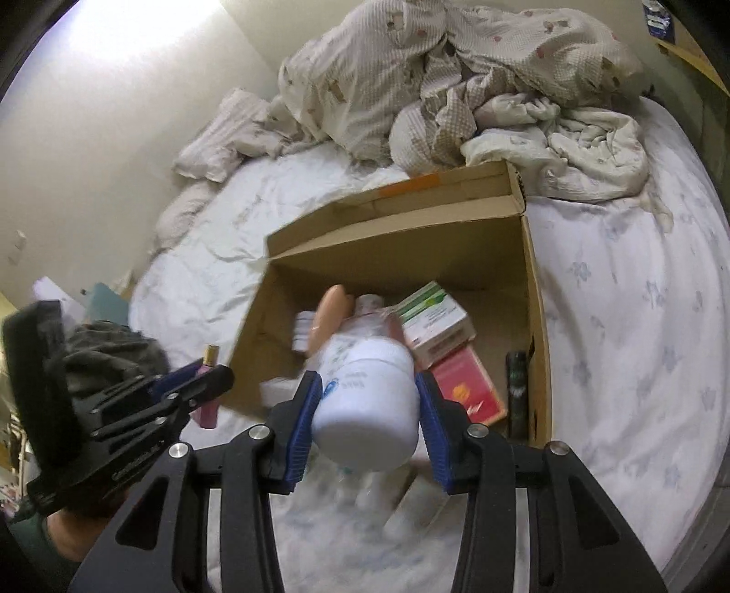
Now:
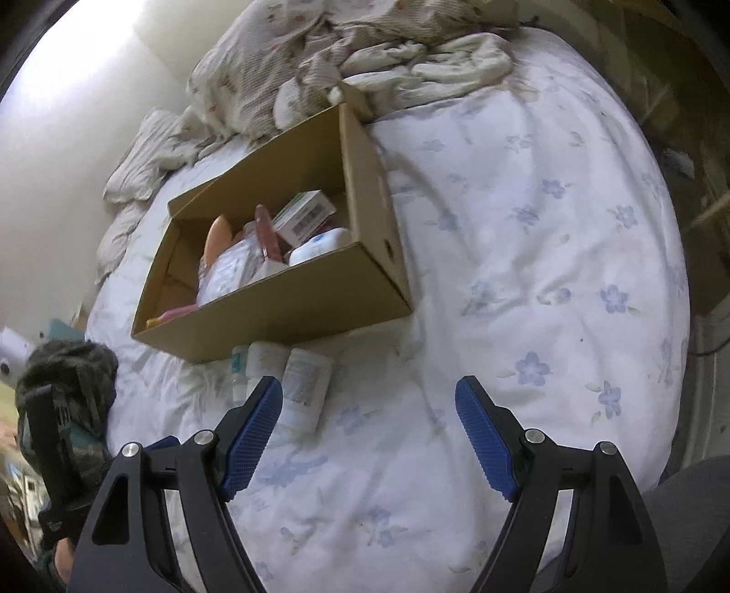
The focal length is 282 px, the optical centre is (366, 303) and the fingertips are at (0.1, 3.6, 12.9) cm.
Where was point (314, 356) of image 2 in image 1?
[440, 491]
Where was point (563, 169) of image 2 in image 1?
[681, 338]
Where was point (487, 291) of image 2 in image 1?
[594, 457]
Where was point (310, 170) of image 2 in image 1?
[456, 266]
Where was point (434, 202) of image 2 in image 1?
[572, 346]
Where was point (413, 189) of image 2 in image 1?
[556, 320]
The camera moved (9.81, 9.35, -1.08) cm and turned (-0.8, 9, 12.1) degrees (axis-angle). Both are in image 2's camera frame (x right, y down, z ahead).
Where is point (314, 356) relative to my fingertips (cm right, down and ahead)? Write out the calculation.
Match in image 1: (440, 491)
Lens distortion: too large to triangulate
Depth ≈ 20.2 cm
Right of the camera = (x - centre x) * depth / focal length = (314 - 366) * 20.2 / 282 = -3.7 cm
Down from the camera = (y - centre y) * depth / focal length = (356 - 303) * 20.2 / 282 = 3.8 cm
Offset = (right, down, depth) - fingertips = (-3.7, 3.8, 20.2) - (0.1, 3.6, 12.9) = (-3.8, 0.2, 7.3) cm
Between the fingers? no
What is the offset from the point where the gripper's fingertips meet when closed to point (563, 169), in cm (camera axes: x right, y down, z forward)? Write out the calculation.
Match in image 1: (681, 338)
Lens distortion: too large to triangulate
Depth ≈ 19.2 cm
Right of the camera ≈ 18.3 cm
Down from the camera ≈ -12.5 cm
Offset = (right, down, depth) - fingertips = (18.3, -12.5, 19.2) - (0.1, 3.6, 12.9) = (18.2, -16.1, 6.3) cm
Between the fingers? no
